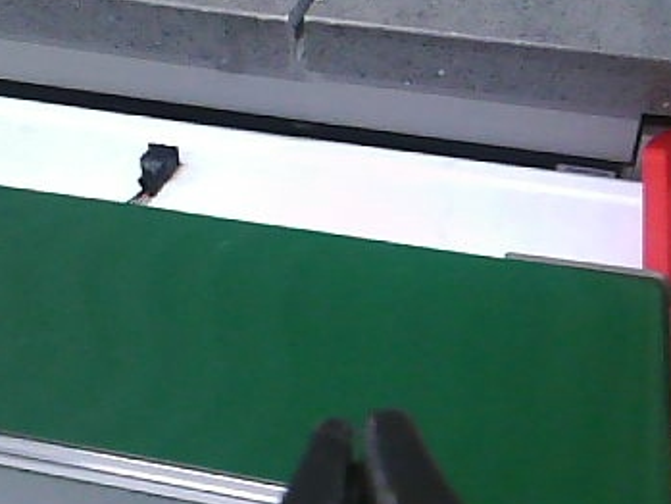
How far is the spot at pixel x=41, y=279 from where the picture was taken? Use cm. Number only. 45.4
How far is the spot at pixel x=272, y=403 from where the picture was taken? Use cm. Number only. 39.4
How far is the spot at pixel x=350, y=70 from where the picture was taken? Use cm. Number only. 60.8
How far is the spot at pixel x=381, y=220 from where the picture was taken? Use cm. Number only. 59.1
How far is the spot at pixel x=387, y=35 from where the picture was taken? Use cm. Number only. 58.4
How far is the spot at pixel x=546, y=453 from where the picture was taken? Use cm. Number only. 37.2
